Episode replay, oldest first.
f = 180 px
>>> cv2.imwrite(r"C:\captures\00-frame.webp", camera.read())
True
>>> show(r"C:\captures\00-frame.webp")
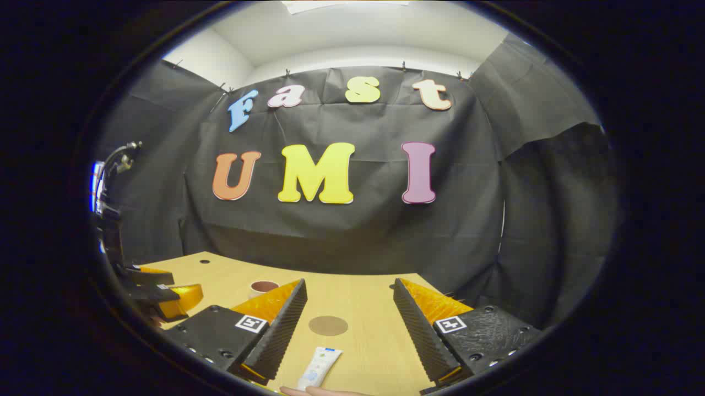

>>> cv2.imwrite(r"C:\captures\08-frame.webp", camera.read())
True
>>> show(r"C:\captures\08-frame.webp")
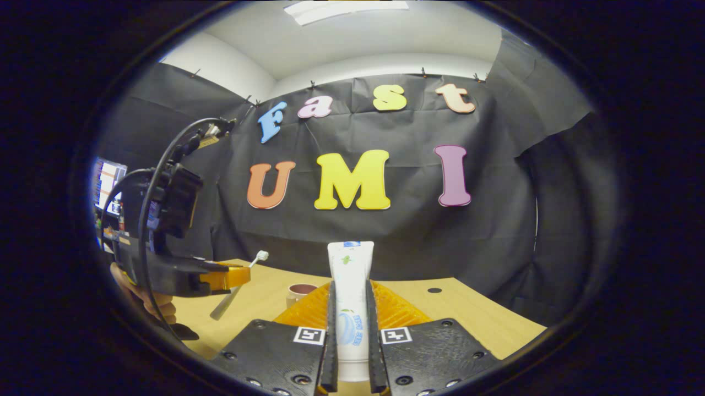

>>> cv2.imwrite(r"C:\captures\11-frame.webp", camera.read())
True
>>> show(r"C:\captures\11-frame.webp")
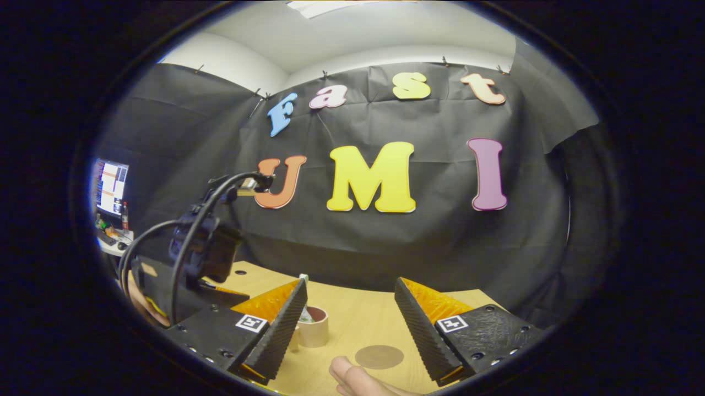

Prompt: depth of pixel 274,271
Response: 28.4 inches

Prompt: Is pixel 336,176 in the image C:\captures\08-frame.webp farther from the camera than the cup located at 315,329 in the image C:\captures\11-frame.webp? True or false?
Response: True

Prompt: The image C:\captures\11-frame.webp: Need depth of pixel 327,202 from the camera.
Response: 28.6 inches

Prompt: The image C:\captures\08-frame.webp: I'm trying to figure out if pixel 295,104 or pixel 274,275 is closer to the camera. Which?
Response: Pixel 274,275

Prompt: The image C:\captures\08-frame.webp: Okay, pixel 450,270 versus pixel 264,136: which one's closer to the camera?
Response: Pixel 450,270

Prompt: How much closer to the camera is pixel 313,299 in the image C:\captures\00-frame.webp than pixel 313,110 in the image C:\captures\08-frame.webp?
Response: 21.4 inches

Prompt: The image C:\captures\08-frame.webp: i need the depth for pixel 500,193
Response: 21.7 inches

